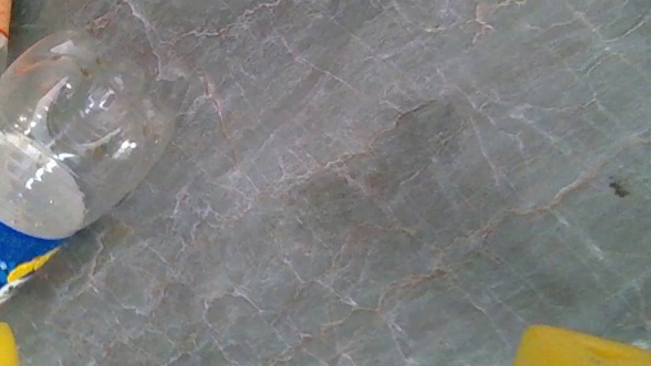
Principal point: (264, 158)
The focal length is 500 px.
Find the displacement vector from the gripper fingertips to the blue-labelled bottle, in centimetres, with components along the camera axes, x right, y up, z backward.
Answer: (-9.0, 1.9, -8.8)
